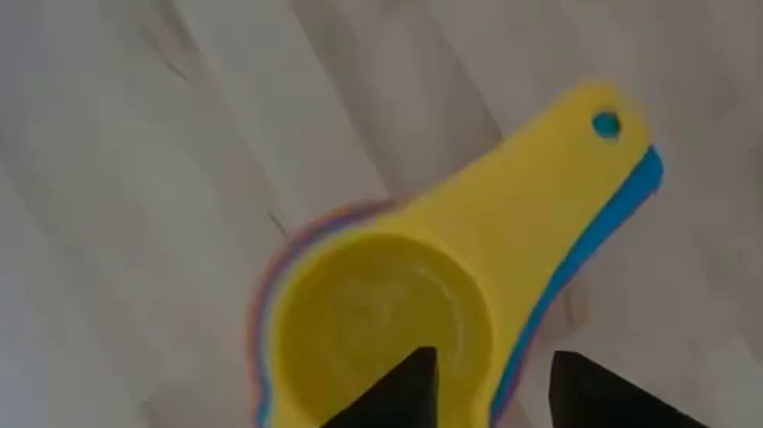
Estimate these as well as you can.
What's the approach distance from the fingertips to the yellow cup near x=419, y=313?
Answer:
2.0 inches
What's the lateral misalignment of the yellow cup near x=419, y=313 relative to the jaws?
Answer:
0.8 inches to the left
